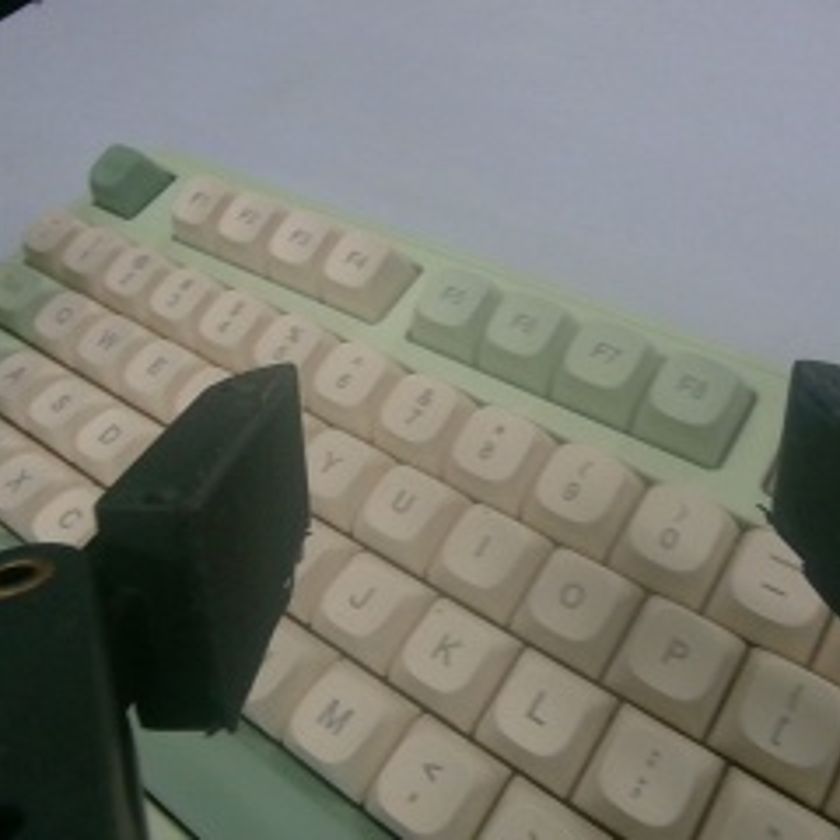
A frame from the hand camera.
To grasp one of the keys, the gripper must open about 0.016 m.
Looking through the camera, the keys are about 0.143 m away.
